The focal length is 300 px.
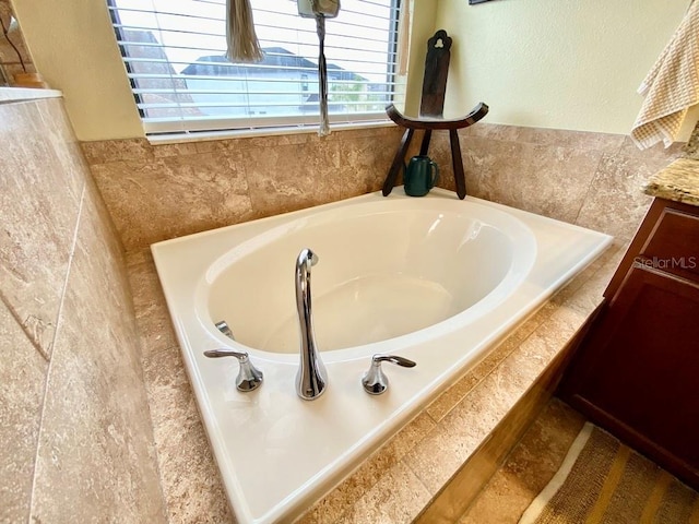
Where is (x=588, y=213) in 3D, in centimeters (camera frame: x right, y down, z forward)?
(98, -20, 122)

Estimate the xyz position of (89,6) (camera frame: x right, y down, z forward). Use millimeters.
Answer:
(-701, -690, 800)

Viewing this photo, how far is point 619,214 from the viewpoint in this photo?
1141mm

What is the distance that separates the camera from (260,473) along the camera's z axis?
43 cm

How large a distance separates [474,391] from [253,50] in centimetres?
113

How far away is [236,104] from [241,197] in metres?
0.35

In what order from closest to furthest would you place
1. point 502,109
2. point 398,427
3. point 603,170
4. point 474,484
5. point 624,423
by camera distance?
point 398,427, point 474,484, point 624,423, point 603,170, point 502,109

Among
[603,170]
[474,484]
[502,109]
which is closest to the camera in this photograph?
[474,484]

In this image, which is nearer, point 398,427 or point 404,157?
point 398,427

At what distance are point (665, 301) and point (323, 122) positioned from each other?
1.19m

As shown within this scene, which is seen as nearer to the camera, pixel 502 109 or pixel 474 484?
pixel 474 484

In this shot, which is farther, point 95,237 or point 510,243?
point 510,243

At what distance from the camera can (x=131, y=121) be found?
3.10 ft

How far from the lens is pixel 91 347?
312mm

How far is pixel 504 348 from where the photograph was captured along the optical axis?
2.30ft

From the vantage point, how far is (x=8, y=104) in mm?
315

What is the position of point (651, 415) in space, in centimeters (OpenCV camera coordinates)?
(88, 45, 87)

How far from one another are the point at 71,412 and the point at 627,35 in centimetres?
161

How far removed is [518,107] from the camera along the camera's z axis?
4.26ft

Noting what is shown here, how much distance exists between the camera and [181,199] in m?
1.08

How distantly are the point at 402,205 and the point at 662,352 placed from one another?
104cm

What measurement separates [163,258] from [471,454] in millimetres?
1003

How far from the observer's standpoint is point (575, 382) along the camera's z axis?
102 centimetres
